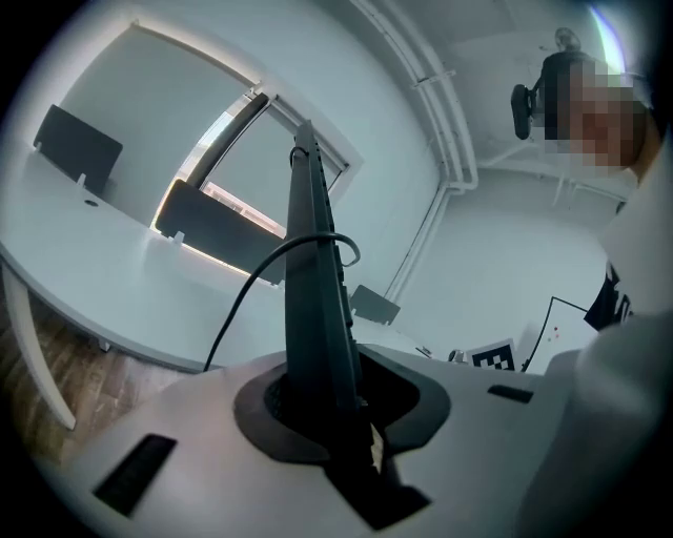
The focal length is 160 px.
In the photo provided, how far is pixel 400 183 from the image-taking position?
126.7 cm

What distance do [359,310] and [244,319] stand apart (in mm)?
1004

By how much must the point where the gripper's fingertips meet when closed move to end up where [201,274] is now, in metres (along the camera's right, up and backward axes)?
(-0.468, 0.032, -0.336)

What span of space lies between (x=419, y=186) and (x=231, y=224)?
1714 millimetres

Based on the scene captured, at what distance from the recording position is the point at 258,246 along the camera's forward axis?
0.714 metres

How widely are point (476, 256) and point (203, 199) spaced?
2.278 m

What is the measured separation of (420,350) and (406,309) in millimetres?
539

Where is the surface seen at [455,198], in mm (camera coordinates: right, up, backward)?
(1625, 964, -1760)

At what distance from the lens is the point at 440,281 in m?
1.592

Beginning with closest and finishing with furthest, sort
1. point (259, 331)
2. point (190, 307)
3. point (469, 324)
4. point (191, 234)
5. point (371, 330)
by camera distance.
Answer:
point (190, 307) < point (259, 331) < point (191, 234) < point (371, 330) < point (469, 324)

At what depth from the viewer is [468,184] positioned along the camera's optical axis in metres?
1.453

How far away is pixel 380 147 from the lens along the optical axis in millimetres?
1021

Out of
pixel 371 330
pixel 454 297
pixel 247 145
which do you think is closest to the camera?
pixel 247 145

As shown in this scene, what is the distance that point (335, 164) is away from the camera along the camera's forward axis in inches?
42.02

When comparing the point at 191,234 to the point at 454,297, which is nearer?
the point at 191,234

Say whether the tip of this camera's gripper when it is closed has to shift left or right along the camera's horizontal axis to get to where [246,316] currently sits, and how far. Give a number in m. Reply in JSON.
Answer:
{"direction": "left", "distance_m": 0.270}

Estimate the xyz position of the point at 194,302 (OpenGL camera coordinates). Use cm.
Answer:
(-35.7, -8.4, -31.5)

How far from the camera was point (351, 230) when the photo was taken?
1.113 m

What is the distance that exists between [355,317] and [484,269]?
146.1 cm

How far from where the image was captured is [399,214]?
54.75 inches

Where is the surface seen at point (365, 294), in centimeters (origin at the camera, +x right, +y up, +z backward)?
(23.2, -21.1, -125.0)

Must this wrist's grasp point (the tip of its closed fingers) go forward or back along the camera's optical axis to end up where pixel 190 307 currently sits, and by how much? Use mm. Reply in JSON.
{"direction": "forward", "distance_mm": 182}

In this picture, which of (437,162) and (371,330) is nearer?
(371,330)

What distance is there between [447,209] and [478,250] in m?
0.715

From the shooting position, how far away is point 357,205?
3.497 ft

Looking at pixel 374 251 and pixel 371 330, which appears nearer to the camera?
pixel 371 330

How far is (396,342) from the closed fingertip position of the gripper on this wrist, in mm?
1255
